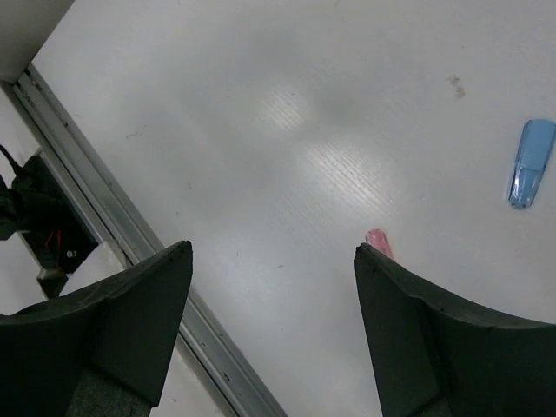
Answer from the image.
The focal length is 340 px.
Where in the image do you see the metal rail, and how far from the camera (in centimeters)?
<105, 200>, 50.2 centimeters

